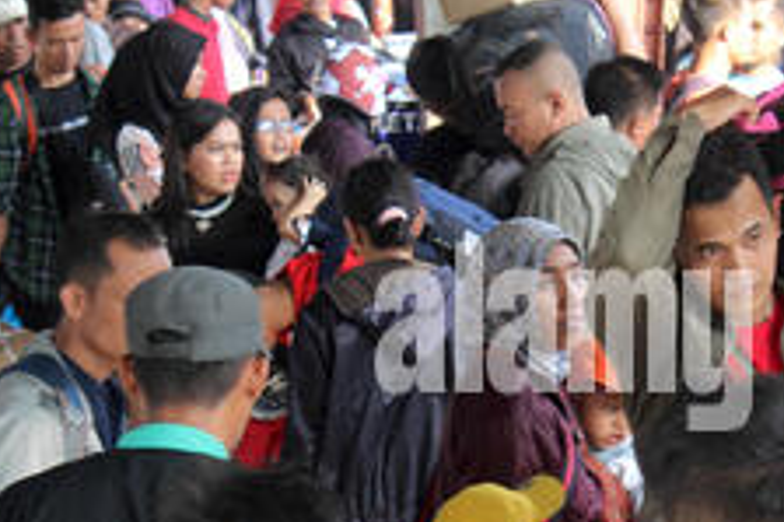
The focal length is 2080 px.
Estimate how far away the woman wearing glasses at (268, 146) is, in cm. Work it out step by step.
Edge pixels: (259, 86), (259, 192)
True size ≈ 37.8 cm
Size in the image = 192 - 86 = 106 px
Depth = focal length · true size / size in the image = 2080 · 37.8 / 106 = 741.7 cm
